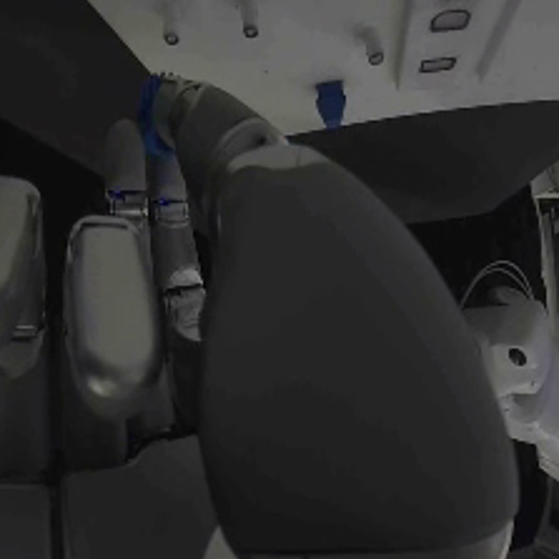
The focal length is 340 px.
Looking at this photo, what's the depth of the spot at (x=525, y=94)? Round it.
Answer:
23cm.
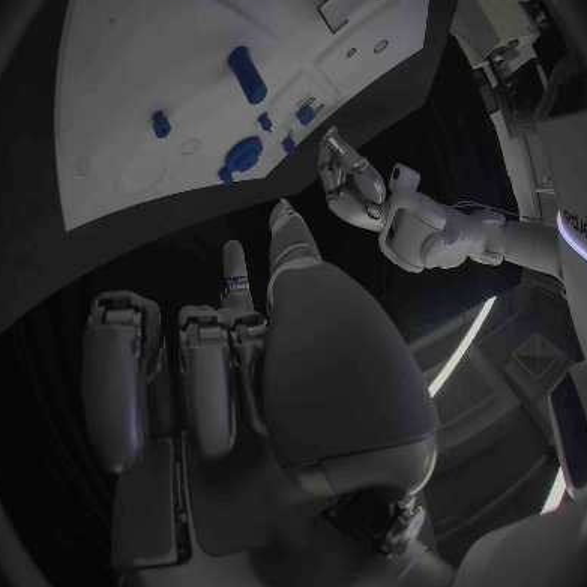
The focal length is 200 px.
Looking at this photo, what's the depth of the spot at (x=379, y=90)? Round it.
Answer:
30cm.
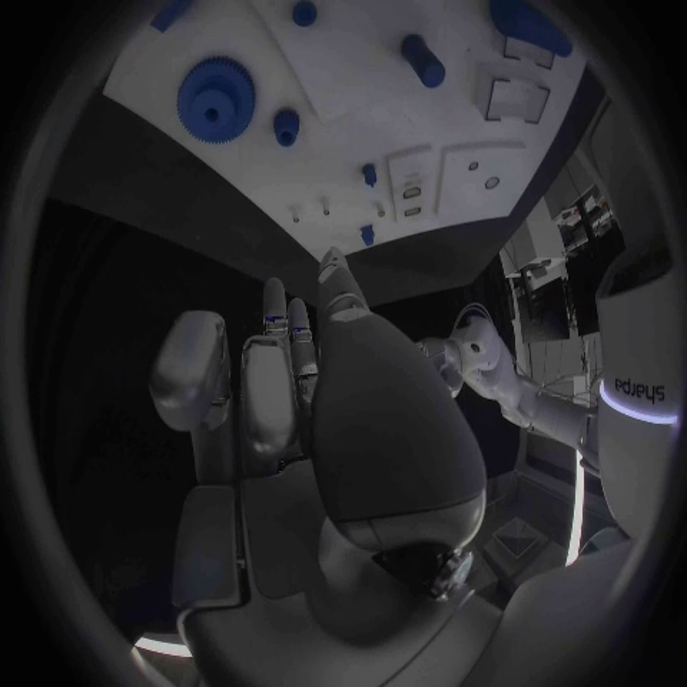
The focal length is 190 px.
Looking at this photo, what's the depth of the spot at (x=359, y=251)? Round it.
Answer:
36cm.
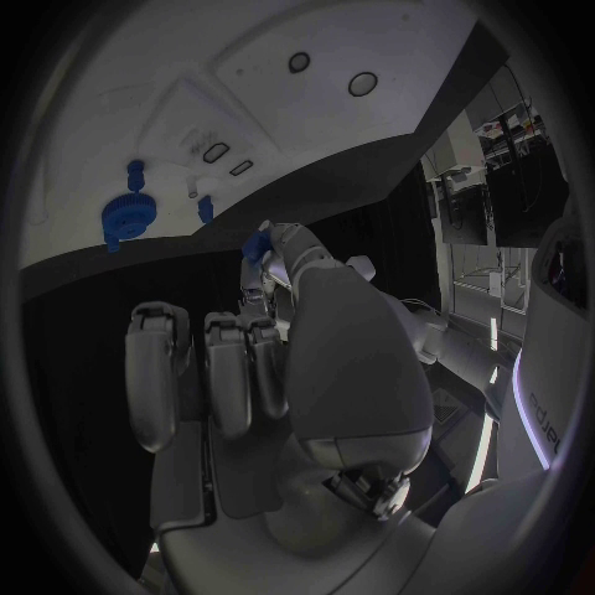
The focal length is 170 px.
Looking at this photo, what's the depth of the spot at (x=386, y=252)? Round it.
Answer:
120cm.
